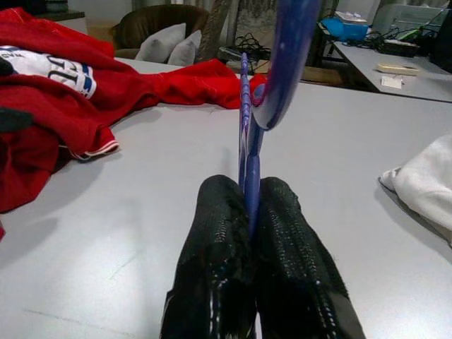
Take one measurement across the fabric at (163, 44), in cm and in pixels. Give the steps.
True size ≈ 12.1 cm
Edges: (153, 34), (171, 52)
Size in the image = √((171 − 153)² + (52 − 34)²) = 25 px
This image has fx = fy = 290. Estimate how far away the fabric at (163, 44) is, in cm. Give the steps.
Depth = focal length × true size / size in the image = 290 × 12.1 / 25 = 140.4 cm
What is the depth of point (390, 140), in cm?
46.5
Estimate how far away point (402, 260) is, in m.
0.257
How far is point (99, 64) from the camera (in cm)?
41.6
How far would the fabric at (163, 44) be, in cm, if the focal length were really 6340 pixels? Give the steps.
Depth = focal length × true size / size in the image = 6340 × 12.1 / 25 = 3068.6 cm
